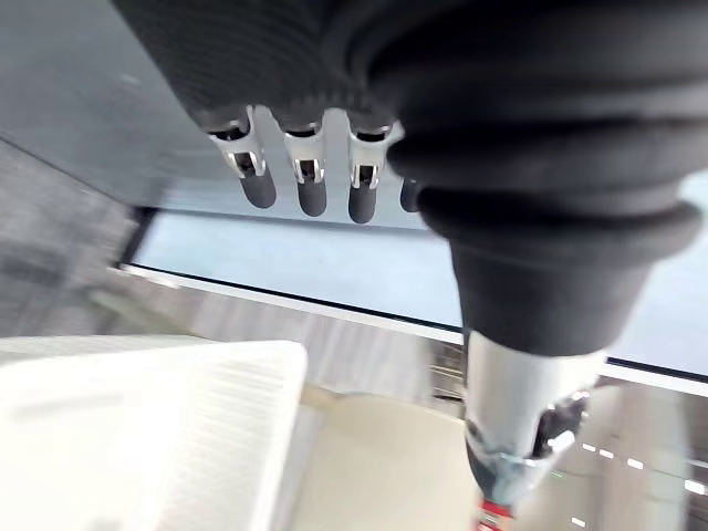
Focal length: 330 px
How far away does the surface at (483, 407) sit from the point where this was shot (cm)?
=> Approximately 10 centimeters.
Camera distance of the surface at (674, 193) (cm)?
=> Approximately 6 centimeters.
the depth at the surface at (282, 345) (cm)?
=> Approximately 34 centimeters.
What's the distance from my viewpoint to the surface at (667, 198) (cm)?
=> Approximately 6 centimeters.
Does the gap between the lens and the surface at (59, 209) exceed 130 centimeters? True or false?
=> False.
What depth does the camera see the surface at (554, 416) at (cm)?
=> Approximately 9 centimeters.
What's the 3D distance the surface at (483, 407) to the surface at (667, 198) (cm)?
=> Approximately 7 centimeters.
